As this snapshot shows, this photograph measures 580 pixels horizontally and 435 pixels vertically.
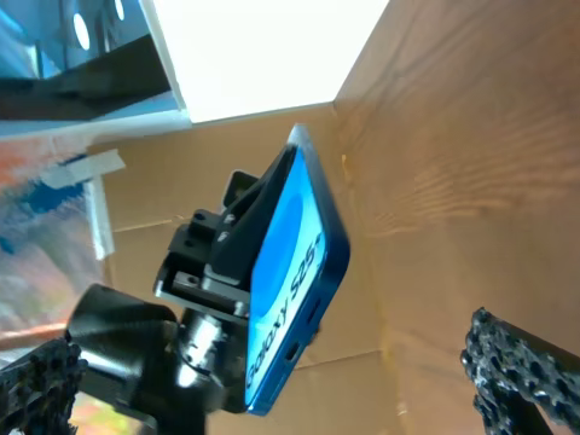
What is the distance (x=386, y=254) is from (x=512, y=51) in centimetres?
48.0

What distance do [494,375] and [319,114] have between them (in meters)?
0.919

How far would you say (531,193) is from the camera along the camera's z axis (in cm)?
41.0

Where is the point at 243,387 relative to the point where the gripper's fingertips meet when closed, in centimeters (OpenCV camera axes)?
(-2.4, 8.3, 17.3)

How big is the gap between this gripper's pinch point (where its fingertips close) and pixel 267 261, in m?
0.089

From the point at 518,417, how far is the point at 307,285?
57 mm

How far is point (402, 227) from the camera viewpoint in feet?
2.348

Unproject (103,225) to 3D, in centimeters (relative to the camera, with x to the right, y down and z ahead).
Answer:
(-42.9, 1.8, 86.6)

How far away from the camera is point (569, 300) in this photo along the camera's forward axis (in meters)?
0.389

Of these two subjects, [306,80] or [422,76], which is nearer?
[422,76]

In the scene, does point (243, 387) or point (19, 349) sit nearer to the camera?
point (243, 387)

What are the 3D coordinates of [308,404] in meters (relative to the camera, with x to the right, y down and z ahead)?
(0.040, 0.417, 0.882)

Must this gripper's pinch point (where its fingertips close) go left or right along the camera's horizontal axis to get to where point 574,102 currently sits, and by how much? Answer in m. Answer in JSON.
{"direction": "right", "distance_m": 0.244}

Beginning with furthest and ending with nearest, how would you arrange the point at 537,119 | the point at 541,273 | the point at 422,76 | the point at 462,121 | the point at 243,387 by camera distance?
1. the point at 422,76
2. the point at 462,121
3. the point at 541,273
4. the point at 537,119
5. the point at 243,387

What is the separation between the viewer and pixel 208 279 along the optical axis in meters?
0.214

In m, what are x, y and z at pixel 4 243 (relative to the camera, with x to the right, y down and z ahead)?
(-0.650, 0.059, 0.833)

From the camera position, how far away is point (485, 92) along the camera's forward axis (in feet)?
1.463

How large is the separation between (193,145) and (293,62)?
30.8 centimetres

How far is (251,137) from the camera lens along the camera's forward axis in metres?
0.934

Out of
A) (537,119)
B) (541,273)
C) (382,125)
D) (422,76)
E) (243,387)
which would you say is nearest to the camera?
(243,387)

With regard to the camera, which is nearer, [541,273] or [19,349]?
[541,273]

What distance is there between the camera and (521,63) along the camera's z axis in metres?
0.389

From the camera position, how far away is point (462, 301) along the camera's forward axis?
1.868 feet

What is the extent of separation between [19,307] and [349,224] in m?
0.772

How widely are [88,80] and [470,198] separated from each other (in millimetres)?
753

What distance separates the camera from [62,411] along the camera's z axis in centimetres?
8.7

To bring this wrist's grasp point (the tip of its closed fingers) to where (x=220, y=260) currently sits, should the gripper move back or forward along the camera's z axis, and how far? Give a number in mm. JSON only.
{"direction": "forward", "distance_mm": 113}
